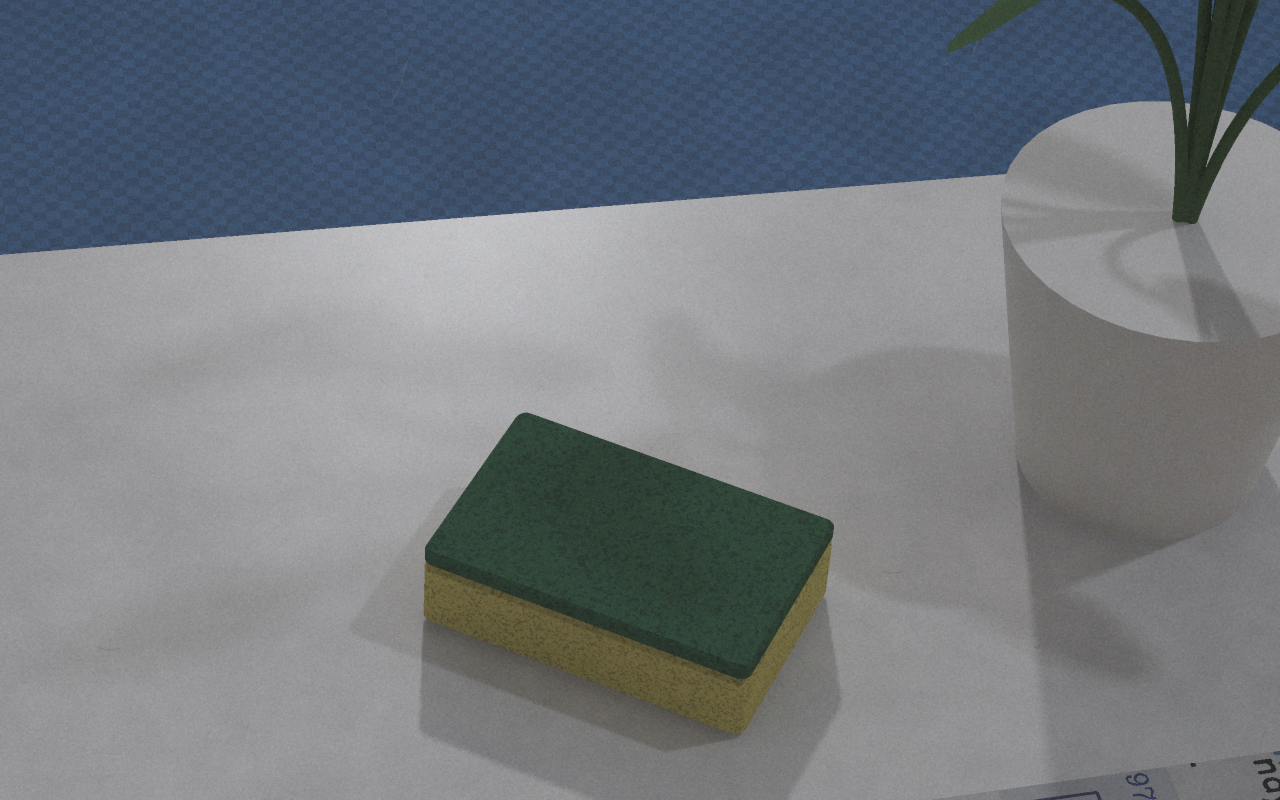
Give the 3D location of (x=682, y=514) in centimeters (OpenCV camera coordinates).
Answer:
(1.3, 3.5, 116.4)

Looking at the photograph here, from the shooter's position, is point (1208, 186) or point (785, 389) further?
point (785, 389)

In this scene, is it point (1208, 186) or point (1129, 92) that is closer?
point (1208, 186)

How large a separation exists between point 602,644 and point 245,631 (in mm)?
110

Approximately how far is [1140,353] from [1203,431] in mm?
42

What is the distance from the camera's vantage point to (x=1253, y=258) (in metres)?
1.158

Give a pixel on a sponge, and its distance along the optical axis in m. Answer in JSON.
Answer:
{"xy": [628, 571], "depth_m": 1.145}

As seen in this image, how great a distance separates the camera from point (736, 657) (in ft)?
3.682

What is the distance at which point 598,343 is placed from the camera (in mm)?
1262

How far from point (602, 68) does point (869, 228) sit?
1104mm

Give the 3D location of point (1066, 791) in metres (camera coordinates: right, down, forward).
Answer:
(0.125, 0.115, 1.133)

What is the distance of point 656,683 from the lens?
3.739 feet

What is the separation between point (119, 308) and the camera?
1262mm

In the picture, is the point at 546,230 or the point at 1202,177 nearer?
the point at 1202,177

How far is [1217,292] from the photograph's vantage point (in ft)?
3.759

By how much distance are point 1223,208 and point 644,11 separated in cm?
129.7

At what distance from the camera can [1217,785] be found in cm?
113.8

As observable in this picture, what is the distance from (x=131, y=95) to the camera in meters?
2.357
